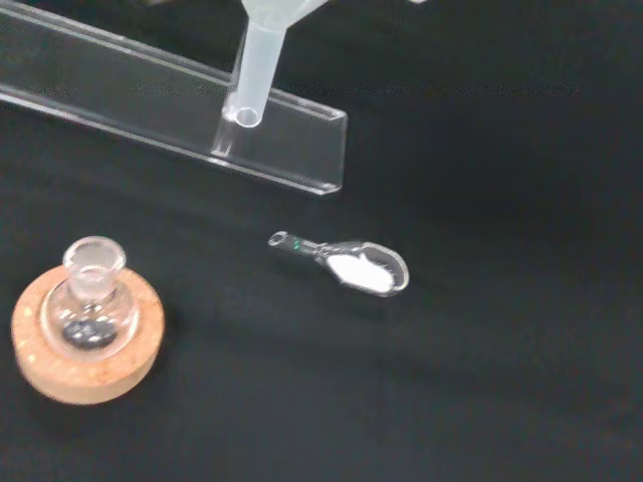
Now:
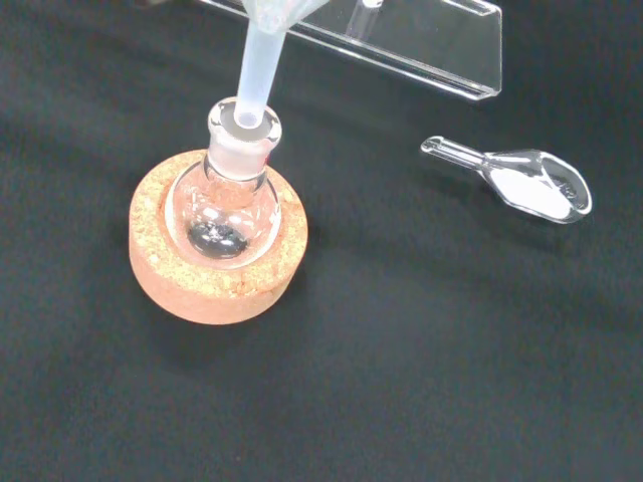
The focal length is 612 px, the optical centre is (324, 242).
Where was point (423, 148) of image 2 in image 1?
[270, 242]
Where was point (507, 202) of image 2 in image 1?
[341, 282]
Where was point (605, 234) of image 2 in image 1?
[422, 302]
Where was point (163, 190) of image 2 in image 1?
[40, 300]
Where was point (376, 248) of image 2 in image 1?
[228, 328]
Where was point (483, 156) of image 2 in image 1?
[320, 246]
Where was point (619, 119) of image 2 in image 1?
[442, 203]
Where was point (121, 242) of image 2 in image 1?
[8, 340]
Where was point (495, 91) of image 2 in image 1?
[337, 187]
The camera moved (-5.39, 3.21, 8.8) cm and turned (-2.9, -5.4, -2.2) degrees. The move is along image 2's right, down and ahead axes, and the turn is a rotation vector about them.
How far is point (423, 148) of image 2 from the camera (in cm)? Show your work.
In image 1: (270, 242)
Lens distortion: small
Corrected for the turn = (270, 242) rotated by (2.9, 5.4, 2.2) degrees = (328, 210)
Parallax in x = 328 − 423 = -95 px
Pixels from centre = 328 − 324 = 4 px
Depth = (focal length × move right − pixels from centre × move ahead) ÷ parallax = (612 × (-5.39) − 4 × 8.8) ÷ (-95) = (-3298.68 − 35.2) ÷ (-95) = -3333.88 ÷ (-95) = 35.1 cm
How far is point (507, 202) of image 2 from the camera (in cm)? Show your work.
In image 1: (341, 282)
Lens distortion: small
Corrected for the turn = (341, 282) rotated by (2.9, 5.4, 2.2) degrees = (398, 253)
Parallax in x = 398 − 507 = -109 px
Pixels from centre = 398 − 324 = 74 px
Depth = (focal length × move right − pixels from centre × move ahead) ÷ parallax = (612 × (-5.39) − 74 × 8.8) ÷ (-109) = (-3298.68 − 651.2) ÷ (-109) = -3949.88 ÷ (-109) = 36.2 cm
